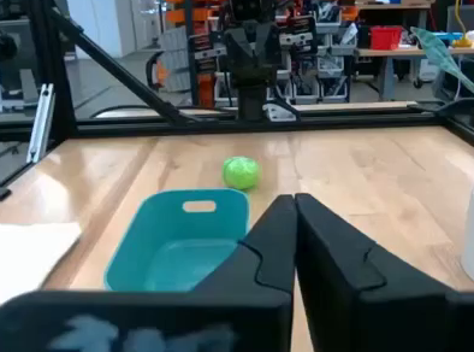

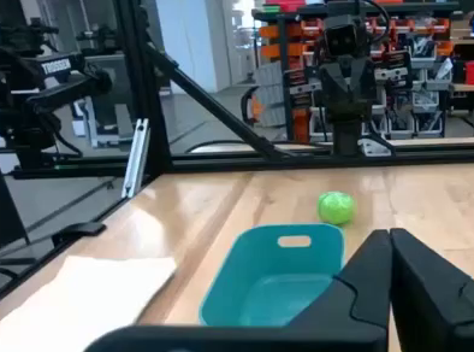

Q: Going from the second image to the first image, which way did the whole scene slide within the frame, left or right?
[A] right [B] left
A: B
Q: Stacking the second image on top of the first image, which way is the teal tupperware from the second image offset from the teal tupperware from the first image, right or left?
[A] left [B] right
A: B
